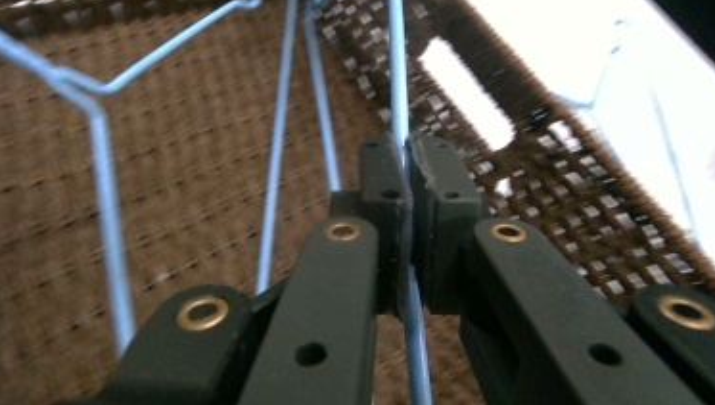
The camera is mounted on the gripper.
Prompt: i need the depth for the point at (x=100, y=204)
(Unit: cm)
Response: Along the camera's viewing axis, the point at (x=100, y=204) is 21.9 cm out.

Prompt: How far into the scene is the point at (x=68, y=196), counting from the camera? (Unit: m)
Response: The point at (x=68, y=196) sits 0.216 m from the camera.

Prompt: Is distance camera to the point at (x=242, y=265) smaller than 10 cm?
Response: No.

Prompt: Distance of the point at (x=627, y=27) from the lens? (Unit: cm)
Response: The distance between the lens and the point at (x=627, y=27) is 52.1 cm.

